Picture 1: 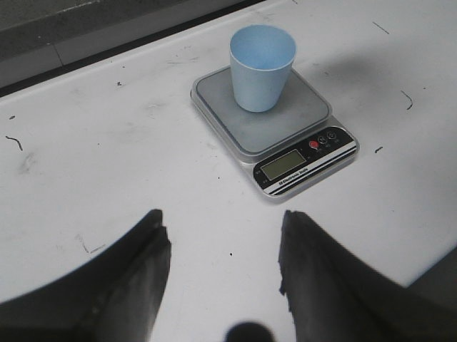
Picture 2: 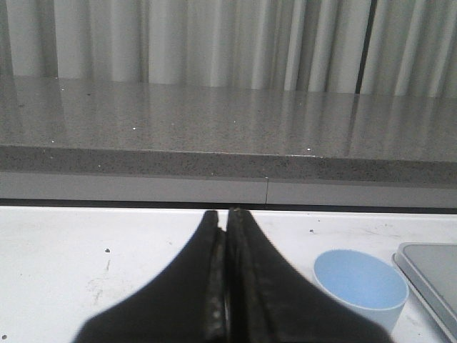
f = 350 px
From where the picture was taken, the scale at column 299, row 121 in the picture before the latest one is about 43.9 centimetres away.
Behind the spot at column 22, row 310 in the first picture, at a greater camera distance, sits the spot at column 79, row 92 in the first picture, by 43.7 centimetres.
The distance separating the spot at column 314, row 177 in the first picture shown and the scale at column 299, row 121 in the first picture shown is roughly 7.3 centimetres.
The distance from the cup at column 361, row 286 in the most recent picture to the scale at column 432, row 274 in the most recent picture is 10.3 centimetres.
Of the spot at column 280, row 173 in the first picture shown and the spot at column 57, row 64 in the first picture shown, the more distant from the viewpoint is the spot at column 57, row 64 in the first picture shown.
